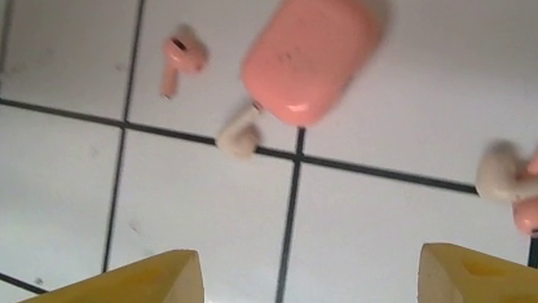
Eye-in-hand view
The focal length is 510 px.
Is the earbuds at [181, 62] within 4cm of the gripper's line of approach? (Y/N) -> N.
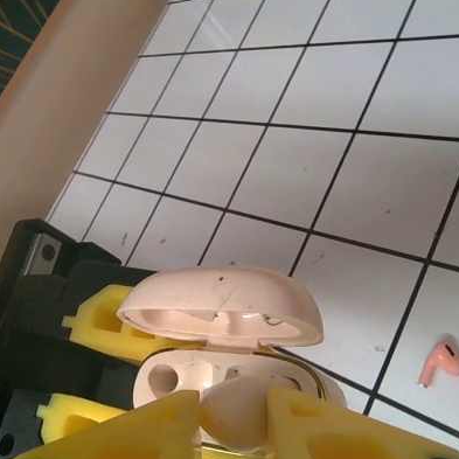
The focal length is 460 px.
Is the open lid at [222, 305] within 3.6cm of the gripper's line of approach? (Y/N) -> Y.
